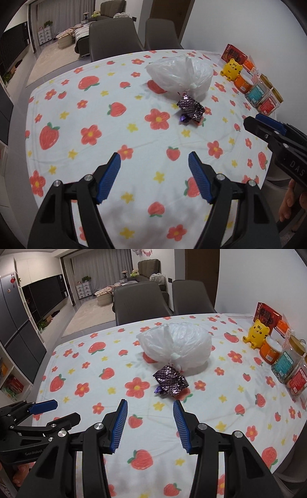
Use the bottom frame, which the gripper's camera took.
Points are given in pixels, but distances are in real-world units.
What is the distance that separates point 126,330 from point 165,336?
31.1cm

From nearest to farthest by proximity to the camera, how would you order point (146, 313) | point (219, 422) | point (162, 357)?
point (219, 422) < point (162, 357) < point (146, 313)

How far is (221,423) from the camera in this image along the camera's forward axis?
26.1 centimetres

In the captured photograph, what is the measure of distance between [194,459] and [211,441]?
21.4cm

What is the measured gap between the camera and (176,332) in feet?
0.98

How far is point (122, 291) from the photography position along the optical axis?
31.21 inches

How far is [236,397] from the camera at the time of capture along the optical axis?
30.1 cm

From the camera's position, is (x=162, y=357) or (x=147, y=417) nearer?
(x=147, y=417)

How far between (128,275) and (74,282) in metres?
2.54

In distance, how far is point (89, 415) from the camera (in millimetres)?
292

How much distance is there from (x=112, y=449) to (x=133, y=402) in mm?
252

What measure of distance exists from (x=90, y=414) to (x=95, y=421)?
25 mm

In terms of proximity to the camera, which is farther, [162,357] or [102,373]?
[102,373]

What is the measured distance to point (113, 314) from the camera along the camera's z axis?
7.972 feet

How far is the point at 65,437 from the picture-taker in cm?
6.0

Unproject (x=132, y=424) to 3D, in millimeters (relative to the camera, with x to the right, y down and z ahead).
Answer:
(-48, 120, 278)

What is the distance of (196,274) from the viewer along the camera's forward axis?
162.3 cm

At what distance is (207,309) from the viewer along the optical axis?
102.5 cm

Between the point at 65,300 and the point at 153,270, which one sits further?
the point at 65,300

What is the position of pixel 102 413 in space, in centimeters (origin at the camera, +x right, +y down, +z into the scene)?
(-13.0, 10.6, 29.5)

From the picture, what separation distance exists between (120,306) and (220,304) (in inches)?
37.88

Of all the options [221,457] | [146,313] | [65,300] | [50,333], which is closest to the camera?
[221,457]

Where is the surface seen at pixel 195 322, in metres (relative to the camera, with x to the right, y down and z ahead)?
(0.206, -0.251, 0.566)
